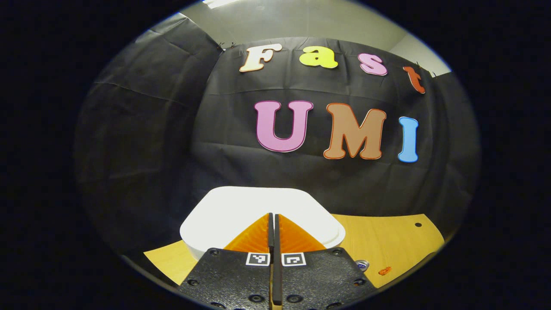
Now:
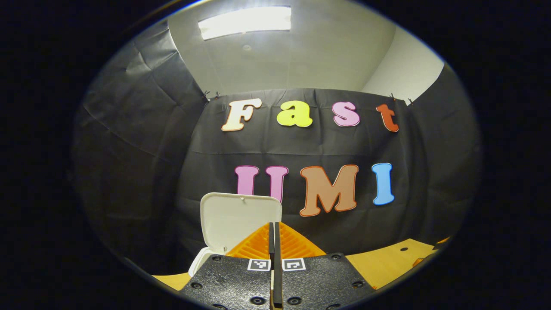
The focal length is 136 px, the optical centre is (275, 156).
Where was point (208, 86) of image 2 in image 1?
[223, 40]
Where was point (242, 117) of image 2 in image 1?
[262, 58]
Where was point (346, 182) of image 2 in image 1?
[373, 127]
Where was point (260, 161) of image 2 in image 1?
[282, 96]
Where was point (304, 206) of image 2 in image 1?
[328, 146]
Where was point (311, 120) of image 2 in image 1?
[336, 63]
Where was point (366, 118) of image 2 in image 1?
[393, 72]
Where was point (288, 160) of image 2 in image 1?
[313, 96]
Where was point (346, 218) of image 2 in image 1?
[370, 169]
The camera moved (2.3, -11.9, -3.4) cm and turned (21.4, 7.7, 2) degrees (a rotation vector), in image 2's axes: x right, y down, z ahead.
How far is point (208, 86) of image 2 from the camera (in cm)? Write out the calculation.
Match in image 1: (223, 40)
Lens distortion: too large to triangulate
Depth: about 189.5 cm
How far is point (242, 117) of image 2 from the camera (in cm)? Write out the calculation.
Match in image 1: (262, 58)
Lens distortion: too large to triangulate
Depth: about 93.7 cm
